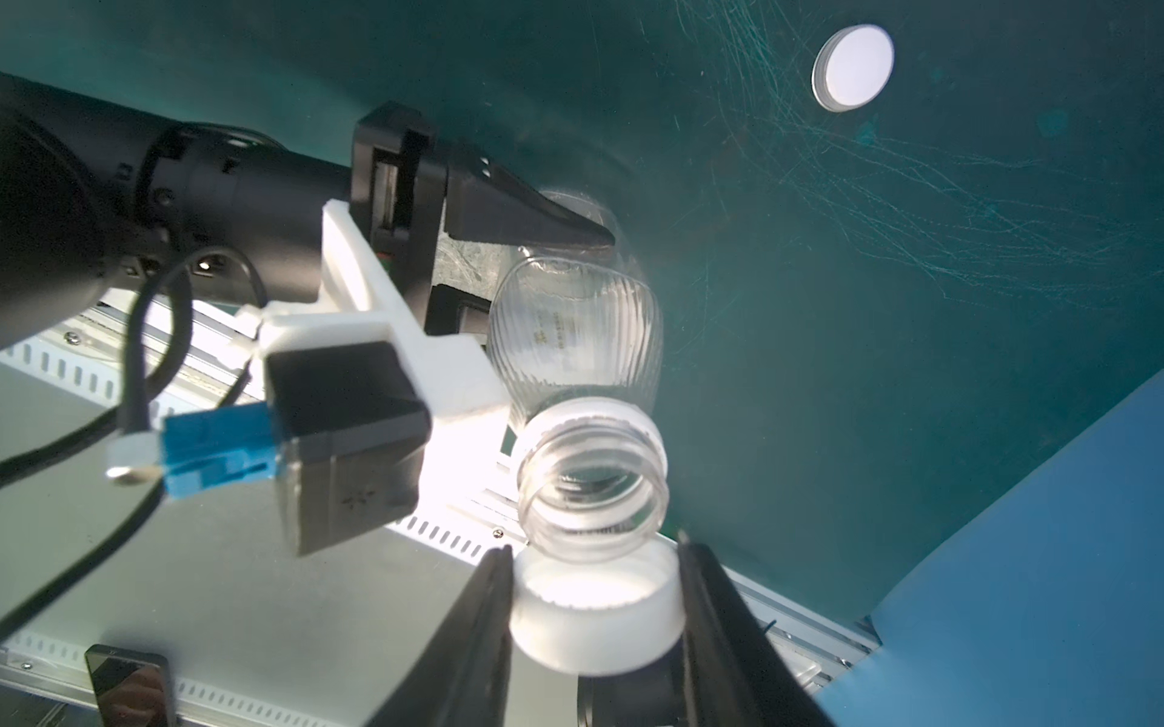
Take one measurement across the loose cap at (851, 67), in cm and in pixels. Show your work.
Actual size: about 4.4 cm
Opposite edges: (820, 52), (885, 84)
Size in the image = sqrt((885 - 820)^2 + (84 - 52)^2) = 72 px
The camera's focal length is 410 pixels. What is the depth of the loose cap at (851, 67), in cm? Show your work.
Depth = focal length * actual size / size in the image = 410 * 4.4 / 72 = 25.1 cm
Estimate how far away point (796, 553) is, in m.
0.406
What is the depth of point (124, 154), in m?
0.139
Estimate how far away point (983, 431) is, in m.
0.353
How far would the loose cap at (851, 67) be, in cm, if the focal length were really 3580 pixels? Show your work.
Depth = focal length * actual size / size in the image = 3580 * 4.4 / 72 = 218.8 cm
